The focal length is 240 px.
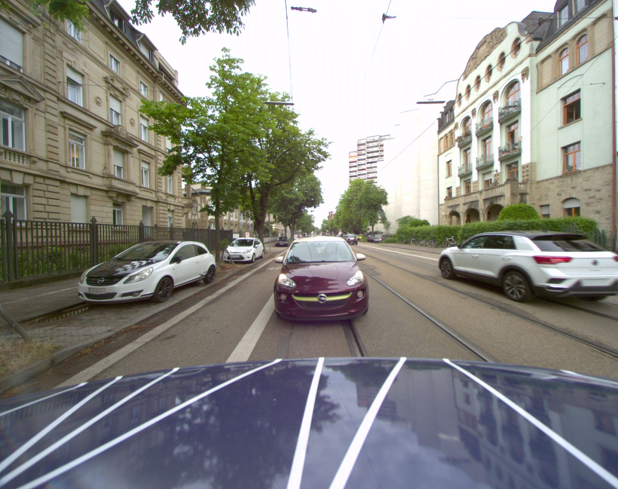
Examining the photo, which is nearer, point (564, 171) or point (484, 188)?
point (564, 171)

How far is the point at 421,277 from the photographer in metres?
8.71

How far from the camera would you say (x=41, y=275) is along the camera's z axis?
8135mm

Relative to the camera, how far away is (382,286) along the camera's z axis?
24.1 ft

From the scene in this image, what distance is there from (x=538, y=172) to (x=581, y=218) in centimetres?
485

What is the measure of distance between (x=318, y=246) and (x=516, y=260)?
4181mm

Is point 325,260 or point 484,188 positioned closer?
point 325,260

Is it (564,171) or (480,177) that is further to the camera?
(480,177)

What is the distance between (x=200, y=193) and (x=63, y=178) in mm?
22778

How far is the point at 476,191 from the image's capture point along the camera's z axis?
24352mm

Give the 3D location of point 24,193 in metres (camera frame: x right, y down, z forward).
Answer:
(-14.18, -2.54, 12.90)

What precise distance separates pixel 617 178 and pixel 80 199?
105ft

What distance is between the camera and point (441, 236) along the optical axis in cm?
2154

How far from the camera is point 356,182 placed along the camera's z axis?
197 feet

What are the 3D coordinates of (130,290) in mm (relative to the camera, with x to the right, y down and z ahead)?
(-3841, 984, 5531)

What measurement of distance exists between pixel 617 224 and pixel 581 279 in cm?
1628

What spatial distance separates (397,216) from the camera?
174ft

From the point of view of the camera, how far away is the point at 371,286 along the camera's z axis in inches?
289

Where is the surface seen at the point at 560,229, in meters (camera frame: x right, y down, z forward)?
(14.35, -0.84, 12.95)

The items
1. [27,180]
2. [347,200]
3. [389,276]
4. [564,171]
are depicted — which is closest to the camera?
[389,276]

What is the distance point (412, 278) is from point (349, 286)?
5.58 metres

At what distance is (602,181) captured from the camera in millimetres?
13610

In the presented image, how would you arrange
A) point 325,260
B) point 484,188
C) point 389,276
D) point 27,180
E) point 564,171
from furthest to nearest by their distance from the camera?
point 484,188, point 564,171, point 27,180, point 389,276, point 325,260
